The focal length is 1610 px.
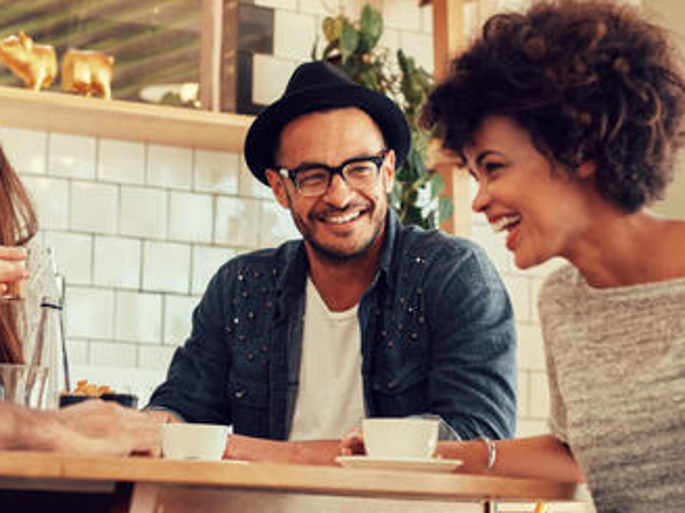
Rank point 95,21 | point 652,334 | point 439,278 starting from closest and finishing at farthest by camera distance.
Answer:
1. point 652,334
2. point 439,278
3. point 95,21

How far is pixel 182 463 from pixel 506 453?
0.62 meters

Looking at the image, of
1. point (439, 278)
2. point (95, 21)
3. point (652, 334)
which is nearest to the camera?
point (652, 334)

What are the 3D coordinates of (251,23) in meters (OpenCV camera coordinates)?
(-0.26, -0.66, 4.56)

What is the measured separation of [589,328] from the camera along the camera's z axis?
1.96 m

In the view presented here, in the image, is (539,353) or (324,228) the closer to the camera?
(324,228)

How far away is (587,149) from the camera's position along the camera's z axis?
6.35 ft

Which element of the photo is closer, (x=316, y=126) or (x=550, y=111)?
(x=550, y=111)

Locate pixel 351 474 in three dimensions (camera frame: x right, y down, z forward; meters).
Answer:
(0.01, 0.23, 1.69)

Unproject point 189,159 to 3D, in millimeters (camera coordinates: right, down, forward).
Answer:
(-425, -269, 4456)

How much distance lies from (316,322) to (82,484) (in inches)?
40.5

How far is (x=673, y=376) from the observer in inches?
72.0

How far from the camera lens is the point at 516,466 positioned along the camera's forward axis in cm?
207

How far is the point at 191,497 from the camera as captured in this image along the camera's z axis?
1.70 meters

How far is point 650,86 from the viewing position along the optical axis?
1.95 meters

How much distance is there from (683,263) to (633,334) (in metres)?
0.10

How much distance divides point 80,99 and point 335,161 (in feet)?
4.58

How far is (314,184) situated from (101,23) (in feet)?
5.85

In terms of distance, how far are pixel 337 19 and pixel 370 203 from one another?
1753 mm

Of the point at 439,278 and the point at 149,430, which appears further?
the point at 439,278

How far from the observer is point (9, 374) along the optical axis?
2132 millimetres

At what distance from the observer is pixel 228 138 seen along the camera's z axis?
4.34m

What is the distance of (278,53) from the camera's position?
15.0 ft
